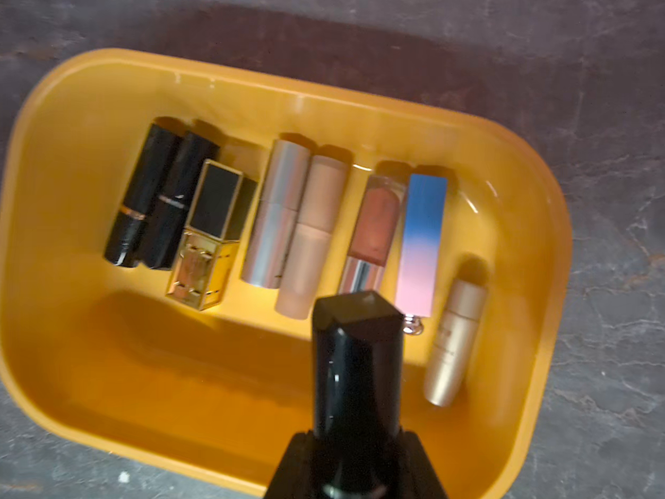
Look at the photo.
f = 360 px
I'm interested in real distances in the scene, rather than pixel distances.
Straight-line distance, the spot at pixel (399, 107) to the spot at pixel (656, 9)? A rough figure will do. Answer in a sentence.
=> They're about 170 mm apart.
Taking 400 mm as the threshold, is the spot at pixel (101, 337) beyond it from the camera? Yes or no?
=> no
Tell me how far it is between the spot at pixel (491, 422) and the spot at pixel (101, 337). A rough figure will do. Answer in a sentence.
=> I get 218 mm.
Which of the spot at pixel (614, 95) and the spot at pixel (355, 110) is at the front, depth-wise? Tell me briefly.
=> Going with the spot at pixel (355, 110).
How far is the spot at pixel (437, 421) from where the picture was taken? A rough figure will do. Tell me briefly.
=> Roughly 193 mm.
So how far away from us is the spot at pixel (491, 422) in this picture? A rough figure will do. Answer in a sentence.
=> It's 163 mm away.
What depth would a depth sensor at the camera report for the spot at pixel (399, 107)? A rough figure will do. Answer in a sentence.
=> It's 142 mm away.
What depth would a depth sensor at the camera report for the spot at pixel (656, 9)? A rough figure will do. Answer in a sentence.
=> It's about 185 mm away.
